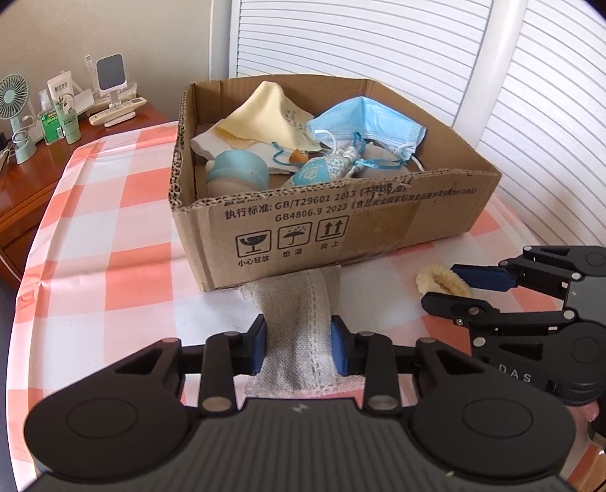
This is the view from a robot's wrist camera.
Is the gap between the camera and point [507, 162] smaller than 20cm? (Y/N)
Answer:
N.
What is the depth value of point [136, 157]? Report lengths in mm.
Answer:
282mm.
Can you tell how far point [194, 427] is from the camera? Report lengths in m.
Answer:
0.050m.
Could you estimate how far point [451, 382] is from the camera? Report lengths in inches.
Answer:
2.5in.
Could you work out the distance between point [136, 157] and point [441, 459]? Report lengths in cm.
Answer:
36.6cm.
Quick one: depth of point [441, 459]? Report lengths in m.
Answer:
0.039m.
